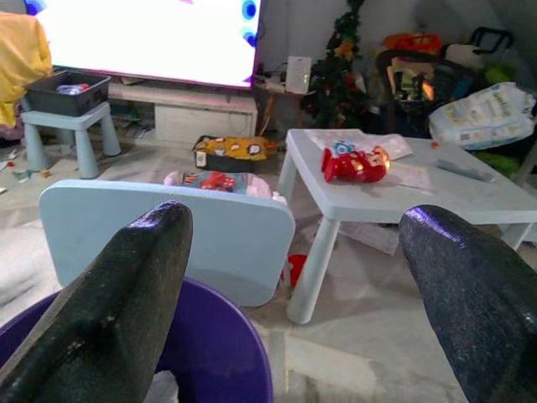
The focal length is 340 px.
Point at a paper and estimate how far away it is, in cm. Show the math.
Position in the image: (398, 149)
Opposite edges: (310, 136), (411, 149)
Size in pixels = √((411 − 310)² + (149 − 136)²) = 102 px
Physical size ≈ 35.9 cm
Depth = focal length × physical size / size in pixels = 340 × 35.9 / 102 = 119.7 cm
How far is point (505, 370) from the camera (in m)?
0.06
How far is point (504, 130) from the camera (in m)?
1.46
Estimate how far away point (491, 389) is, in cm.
6.6
